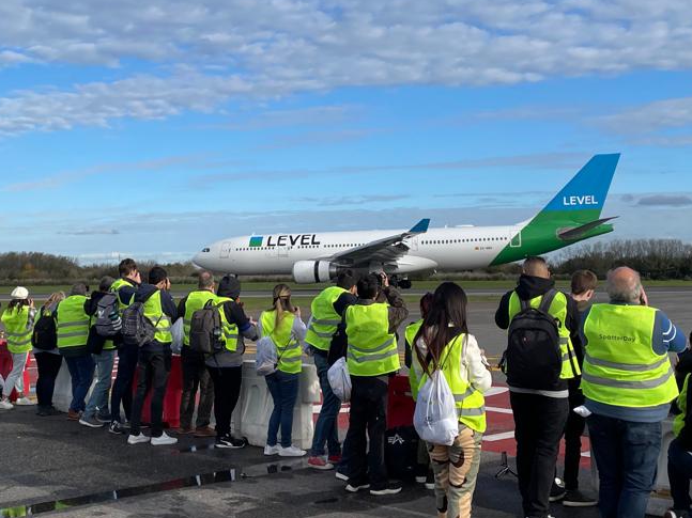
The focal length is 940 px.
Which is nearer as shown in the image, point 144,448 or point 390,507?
point 390,507

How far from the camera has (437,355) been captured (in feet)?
21.3

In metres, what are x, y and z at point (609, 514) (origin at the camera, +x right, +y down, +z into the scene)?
(1.83, 1.79, 6.87)

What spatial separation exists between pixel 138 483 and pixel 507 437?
4416 mm

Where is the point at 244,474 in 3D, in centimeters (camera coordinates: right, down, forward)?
(-101, 213, 937)

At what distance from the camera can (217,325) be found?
10449 mm

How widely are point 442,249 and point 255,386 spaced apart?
41658 mm

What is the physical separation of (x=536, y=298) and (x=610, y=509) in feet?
5.64

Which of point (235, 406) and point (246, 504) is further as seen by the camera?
point (235, 406)

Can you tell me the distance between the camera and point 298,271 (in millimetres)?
48751

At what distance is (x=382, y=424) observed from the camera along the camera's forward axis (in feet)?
28.1

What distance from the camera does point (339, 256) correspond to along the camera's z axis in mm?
50560

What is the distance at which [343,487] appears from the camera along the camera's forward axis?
349 inches

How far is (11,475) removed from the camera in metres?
9.26

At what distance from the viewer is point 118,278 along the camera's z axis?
456 inches

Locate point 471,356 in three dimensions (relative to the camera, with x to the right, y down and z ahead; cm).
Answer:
(83, 65, 645)

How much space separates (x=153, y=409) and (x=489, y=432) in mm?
3972

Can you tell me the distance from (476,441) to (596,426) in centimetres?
97

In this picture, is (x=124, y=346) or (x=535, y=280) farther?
(x=124, y=346)

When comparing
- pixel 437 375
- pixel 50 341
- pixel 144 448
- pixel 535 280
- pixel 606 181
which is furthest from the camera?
pixel 606 181

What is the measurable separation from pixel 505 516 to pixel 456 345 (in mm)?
2173

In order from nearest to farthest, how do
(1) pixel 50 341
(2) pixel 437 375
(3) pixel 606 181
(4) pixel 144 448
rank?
1. (2) pixel 437 375
2. (4) pixel 144 448
3. (1) pixel 50 341
4. (3) pixel 606 181

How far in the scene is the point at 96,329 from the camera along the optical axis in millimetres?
11506
